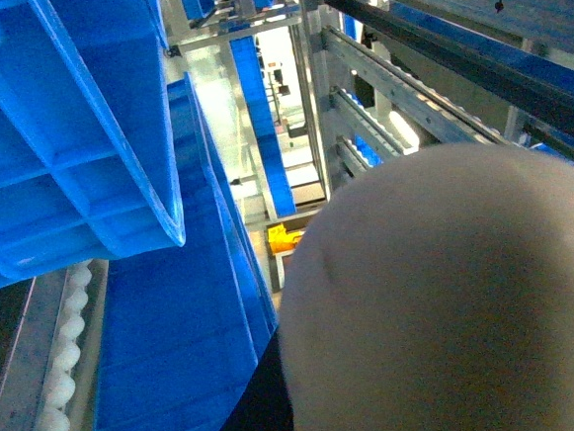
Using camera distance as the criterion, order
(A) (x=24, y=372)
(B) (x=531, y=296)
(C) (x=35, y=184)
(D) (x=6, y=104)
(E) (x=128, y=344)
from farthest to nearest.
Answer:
(E) (x=128, y=344) → (A) (x=24, y=372) → (C) (x=35, y=184) → (D) (x=6, y=104) → (B) (x=531, y=296)

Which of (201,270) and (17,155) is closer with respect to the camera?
(17,155)

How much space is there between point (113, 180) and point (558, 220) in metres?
0.150

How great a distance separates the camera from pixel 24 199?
0.153m

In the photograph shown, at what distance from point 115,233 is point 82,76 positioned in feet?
0.237

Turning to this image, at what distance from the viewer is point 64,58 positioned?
0.404ft

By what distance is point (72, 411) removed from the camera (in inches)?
13.75

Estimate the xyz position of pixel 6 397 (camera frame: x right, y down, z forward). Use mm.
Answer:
(-188, 123, 263)

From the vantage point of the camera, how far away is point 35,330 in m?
0.312

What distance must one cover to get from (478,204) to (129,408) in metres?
0.407

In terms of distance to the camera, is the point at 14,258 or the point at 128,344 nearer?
the point at 14,258

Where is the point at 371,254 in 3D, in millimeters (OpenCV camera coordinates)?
(14, 7, 67)

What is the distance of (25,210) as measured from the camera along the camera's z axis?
15.6cm

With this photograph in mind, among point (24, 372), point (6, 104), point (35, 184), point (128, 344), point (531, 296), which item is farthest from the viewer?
point (128, 344)

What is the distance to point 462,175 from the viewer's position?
6.7 cm

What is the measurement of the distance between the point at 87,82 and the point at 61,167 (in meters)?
0.032

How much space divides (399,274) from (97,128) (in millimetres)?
122

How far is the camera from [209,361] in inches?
15.67

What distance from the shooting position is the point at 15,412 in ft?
0.876

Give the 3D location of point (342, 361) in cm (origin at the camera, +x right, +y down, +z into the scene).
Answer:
(0.9, 2.5, 6.7)

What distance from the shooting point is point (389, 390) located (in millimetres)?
61

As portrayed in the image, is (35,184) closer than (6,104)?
No
